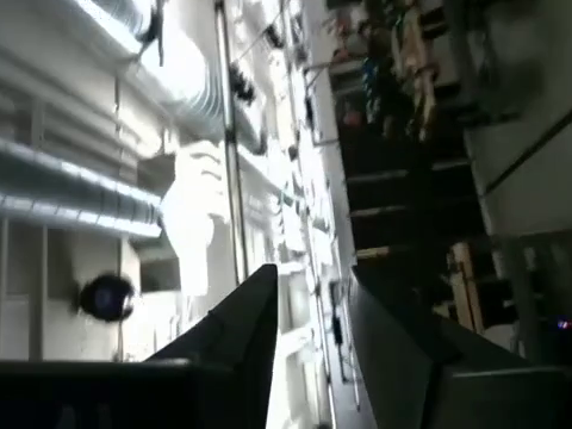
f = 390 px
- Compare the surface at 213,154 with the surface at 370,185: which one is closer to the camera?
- the surface at 213,154
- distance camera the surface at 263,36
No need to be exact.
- 4.2 meters
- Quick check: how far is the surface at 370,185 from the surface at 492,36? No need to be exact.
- 1.8 meters
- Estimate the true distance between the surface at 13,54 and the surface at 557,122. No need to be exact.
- 3.3 meters
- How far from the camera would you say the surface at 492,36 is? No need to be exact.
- 3.2 meters
